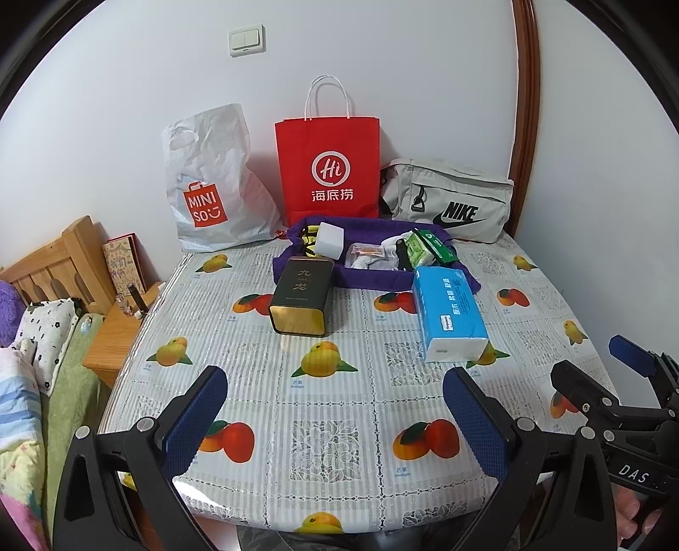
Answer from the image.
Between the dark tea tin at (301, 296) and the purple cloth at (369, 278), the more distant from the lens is the purple cloth.
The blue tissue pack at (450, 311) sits 33.8 centimeters from the camera.
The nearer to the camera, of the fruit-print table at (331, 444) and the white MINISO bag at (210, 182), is the fruit-print table.
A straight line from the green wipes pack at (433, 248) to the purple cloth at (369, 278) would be 15.6 centimeters long.
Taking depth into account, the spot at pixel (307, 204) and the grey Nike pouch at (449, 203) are 33.8 centimeters apart.
